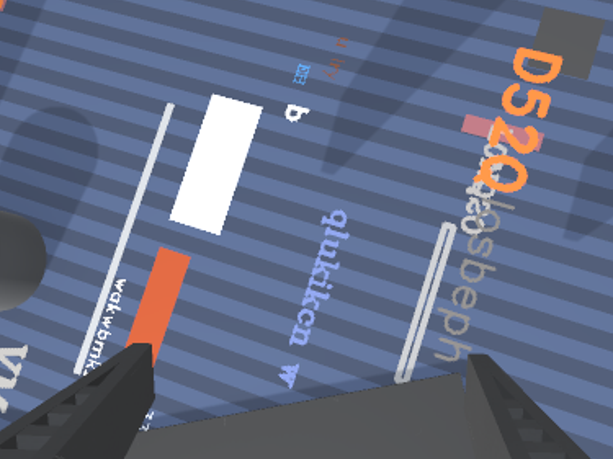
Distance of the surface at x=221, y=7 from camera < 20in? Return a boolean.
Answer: true
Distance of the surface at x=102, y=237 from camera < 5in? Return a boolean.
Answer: false
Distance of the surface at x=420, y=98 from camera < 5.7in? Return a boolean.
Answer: false
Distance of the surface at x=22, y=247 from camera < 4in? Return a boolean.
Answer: false
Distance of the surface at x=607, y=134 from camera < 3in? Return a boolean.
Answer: false
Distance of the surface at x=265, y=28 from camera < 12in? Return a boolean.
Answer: true
